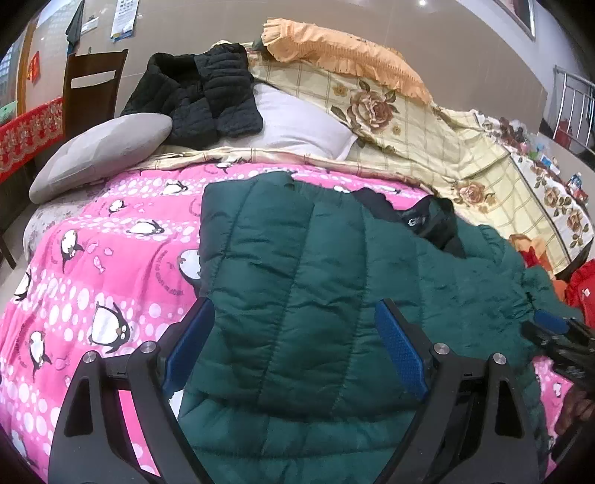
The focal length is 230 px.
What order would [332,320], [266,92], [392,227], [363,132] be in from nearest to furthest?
[332,320]
[392,227]
[266,92]
[363,132]

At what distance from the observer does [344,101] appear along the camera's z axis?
684mm

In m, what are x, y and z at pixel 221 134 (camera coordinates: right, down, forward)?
(-0.190, -0.284, 0.527)

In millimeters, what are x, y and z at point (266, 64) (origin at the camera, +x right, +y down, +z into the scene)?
(-98, -617, 611)

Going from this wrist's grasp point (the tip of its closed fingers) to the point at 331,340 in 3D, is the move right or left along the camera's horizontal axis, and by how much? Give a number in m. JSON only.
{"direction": "right", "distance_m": 0.022}

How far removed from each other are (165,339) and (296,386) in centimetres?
8.1

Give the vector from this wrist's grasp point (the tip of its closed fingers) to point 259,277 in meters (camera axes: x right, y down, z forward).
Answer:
(-0.022, -0.014, 0.009)

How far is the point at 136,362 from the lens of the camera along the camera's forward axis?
5.9cm

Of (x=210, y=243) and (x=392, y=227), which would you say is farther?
(x=392, y=227)

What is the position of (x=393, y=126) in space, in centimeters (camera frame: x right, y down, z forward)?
(37.2, -44.0, 72.2)

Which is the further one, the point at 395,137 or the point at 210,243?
the point at 395,137

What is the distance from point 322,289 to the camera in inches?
5.37

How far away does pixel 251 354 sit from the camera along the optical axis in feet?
0.395

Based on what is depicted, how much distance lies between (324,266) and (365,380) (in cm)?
7.8

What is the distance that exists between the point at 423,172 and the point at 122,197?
941 millimetres

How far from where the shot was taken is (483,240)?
25.5 centimetres

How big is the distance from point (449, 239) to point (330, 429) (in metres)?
0.230

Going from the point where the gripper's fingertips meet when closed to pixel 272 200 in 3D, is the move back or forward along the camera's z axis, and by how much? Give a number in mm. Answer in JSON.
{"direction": "forward", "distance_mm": 44}

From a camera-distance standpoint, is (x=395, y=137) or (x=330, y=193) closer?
(x=330, y=193)

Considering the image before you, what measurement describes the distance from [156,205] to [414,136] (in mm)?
890

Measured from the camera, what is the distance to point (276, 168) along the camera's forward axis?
0.385 metres

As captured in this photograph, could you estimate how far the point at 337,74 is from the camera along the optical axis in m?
0.631

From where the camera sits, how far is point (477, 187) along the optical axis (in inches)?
29.33

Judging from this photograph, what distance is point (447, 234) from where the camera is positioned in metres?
0.226

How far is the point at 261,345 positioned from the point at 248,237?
0.234 ft

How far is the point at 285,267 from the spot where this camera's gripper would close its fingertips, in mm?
24

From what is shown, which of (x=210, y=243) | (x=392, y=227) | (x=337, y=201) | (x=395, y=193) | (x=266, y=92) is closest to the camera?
(x=210, y=243)
